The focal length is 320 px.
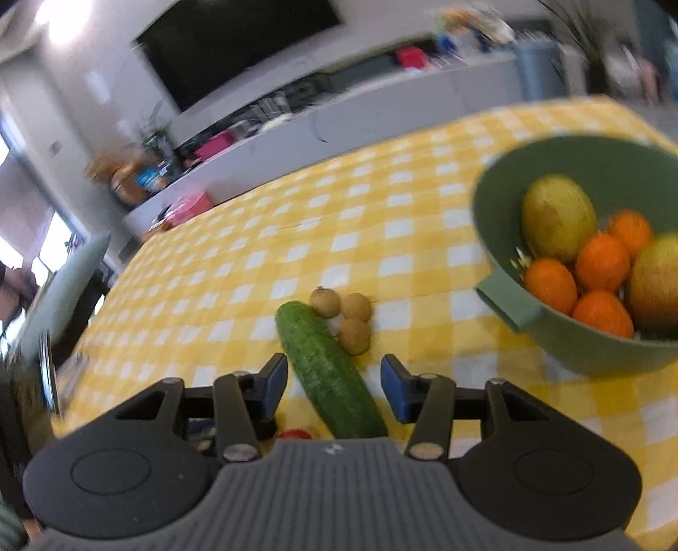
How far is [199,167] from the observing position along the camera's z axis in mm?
1790

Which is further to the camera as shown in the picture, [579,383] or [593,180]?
[593,180]

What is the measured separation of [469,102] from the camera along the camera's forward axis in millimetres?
1277

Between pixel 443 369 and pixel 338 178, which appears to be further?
pixel 338 178

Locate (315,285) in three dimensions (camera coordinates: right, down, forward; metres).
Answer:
(-0.019, 0.000, 0.310)

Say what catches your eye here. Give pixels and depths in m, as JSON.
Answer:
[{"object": "green bowl", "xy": [509, 305], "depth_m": 0.116}]

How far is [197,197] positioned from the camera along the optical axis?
1864mm

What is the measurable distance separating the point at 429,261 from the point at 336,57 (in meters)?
1.710

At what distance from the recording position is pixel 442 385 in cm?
8.5

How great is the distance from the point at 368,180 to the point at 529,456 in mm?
409

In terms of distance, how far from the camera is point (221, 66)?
144.3 centimetres

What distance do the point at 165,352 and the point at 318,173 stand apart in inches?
14.28

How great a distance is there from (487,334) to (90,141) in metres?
3.002

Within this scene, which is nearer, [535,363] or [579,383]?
[579,383]

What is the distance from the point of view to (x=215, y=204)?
198.2cm

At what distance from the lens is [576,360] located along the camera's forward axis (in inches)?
4.64

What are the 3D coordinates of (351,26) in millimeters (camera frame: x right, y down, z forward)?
(91, -1385, 1275)

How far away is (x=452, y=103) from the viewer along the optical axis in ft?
4.288
